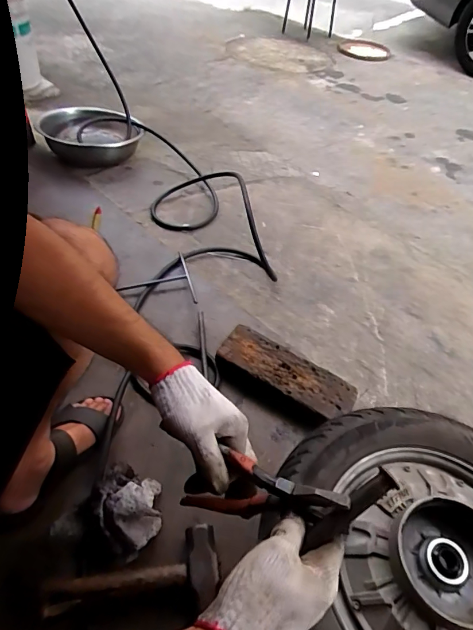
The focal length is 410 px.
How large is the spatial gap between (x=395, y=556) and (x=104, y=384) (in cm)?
68.8

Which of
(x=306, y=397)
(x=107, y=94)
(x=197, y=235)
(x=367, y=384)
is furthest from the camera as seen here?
(x=107, y=94)

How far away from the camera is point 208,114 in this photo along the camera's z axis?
2.284 meters

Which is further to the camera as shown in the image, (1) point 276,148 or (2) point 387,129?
(2) point 387,129

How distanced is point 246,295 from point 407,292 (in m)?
0.517

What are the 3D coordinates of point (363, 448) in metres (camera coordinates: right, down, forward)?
(0.169, 0.178, 0.553)

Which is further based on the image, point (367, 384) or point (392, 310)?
point (392, 310)

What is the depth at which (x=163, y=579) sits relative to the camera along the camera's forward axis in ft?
2.044

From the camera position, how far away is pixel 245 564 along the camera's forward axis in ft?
1.001

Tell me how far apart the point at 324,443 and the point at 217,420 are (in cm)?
22.5

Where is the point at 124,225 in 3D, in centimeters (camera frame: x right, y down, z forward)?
(-33.5, -26.8, 123.4)

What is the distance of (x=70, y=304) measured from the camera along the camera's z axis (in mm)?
406

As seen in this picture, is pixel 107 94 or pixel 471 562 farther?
pixel 107 94

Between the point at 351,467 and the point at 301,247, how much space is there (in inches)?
34.52

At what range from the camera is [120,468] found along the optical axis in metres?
0.712

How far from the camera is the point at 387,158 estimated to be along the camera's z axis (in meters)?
2.192

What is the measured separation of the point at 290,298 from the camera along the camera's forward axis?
110.5 cm

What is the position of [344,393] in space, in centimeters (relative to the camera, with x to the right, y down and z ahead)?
(21.6, 15.7, 82.9)

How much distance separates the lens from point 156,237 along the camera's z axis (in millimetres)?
1212

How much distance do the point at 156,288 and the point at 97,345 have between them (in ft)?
2.094

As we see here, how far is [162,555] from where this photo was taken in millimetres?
719

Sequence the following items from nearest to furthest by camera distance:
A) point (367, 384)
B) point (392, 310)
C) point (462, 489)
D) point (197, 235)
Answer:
point (462, 489) → point (367, 384) → point (392, 310) → point (197, 235)

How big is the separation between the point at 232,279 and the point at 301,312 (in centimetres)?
20.9
